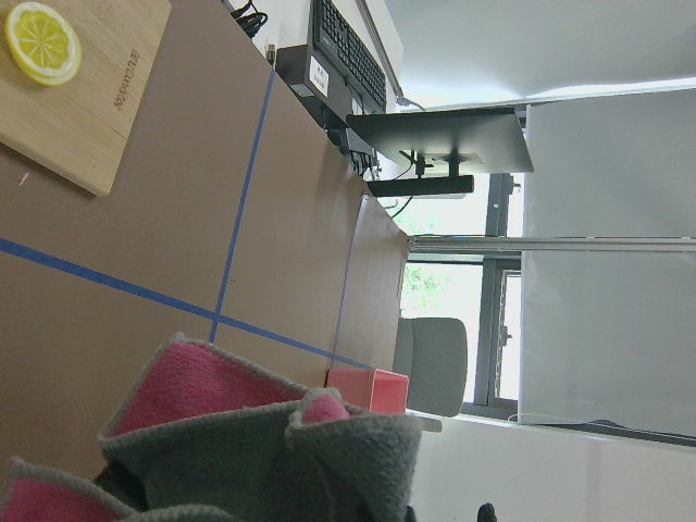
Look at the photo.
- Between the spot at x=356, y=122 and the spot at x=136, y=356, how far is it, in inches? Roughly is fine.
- Estimated: 25 inches.
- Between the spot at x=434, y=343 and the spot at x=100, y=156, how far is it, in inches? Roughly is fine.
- Estimated: 75 inches.
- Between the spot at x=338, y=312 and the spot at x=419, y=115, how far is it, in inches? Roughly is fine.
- Estimated: 17 inches.
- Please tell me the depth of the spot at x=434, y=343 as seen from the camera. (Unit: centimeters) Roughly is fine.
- Estimated at 224 centimeters.
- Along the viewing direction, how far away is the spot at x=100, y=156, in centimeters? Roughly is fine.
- Somewhere near 49 centimeters.
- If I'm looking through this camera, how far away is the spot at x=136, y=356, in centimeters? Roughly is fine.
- The depth is 56 centimeters.
